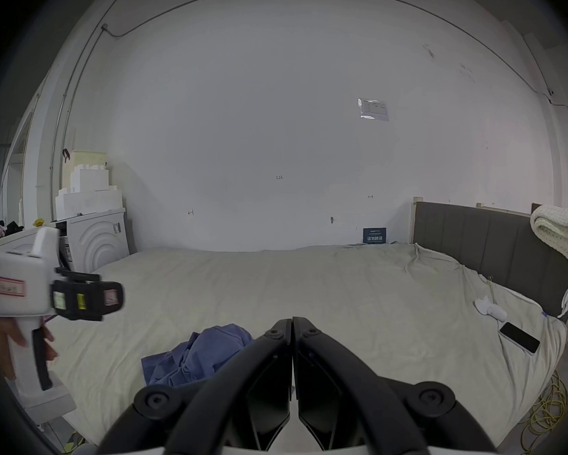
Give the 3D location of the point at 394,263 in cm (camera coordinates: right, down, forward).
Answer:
(52.7, 16.8, 81.4)

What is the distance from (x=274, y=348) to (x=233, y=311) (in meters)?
0.530

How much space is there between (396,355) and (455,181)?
1.560 meters

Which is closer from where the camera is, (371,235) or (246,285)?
(246,285)

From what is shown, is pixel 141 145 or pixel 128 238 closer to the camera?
pixel 141 145

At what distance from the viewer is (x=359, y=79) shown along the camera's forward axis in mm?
1069

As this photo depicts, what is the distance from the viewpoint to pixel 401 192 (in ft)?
3.888

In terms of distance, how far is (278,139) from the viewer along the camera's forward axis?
1182 millimetres

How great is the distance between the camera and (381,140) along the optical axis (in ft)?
3.742

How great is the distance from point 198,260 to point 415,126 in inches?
68.46

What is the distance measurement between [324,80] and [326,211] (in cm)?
94.3

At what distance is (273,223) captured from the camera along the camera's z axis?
4.158ft

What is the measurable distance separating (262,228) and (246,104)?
87.1 cm

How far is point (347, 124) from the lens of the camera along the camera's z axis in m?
1.139

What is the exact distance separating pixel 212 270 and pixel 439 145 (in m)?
1.789

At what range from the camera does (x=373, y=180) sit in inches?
46.83

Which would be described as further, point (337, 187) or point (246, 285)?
point (337, 187)

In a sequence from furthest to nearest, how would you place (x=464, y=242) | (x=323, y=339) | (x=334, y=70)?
(x=334, y=70) → (x=464, y=242) → (x=323, y=339)

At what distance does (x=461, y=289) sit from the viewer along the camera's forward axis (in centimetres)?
47.6

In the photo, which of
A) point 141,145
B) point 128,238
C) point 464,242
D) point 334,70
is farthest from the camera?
point 128,238

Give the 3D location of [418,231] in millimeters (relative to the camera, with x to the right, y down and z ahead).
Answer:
(866, 16, 1056)

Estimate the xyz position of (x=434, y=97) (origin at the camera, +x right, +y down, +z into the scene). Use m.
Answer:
(1.205, -1.093, 1.030)

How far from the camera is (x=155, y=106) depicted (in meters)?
1.165
